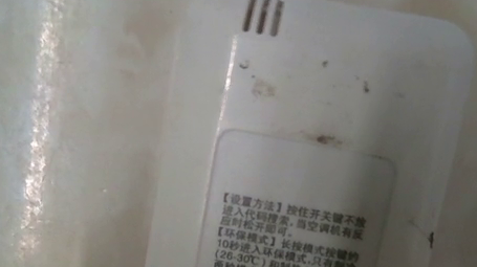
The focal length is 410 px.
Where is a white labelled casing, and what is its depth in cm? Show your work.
Position in the image: (302, 179)
Opposite edges: (156, 198), (432, 236)
Apparent size = sqrt((432 - 156)^2 + (236 - 198)^2) = 279 px
True size ≈ 5.4 cm
Distance from the camera = focal length * true size / apparent size = 410 * 5.4 / 279 = 7.9 cm
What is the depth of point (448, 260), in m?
0.103
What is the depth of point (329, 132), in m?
0.076
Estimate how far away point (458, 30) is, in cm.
7.7
